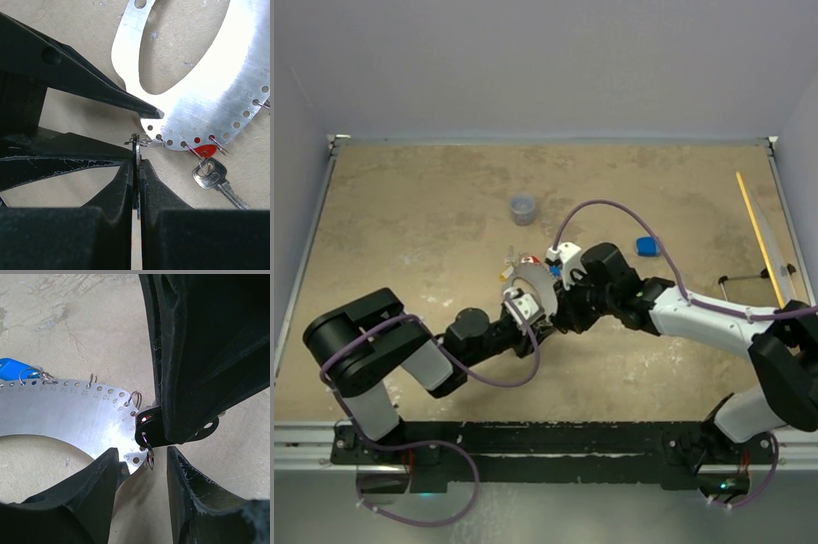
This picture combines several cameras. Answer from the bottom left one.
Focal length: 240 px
Q: In 3D, how far are the fingertips from the blue plastic key tag @ x=11, y=368?
A: 14.8 cm.
Q: In 3D, how far are the fingertips from the flat black plastic key tag @ x=145, y=431?
A: 3.1 cm.
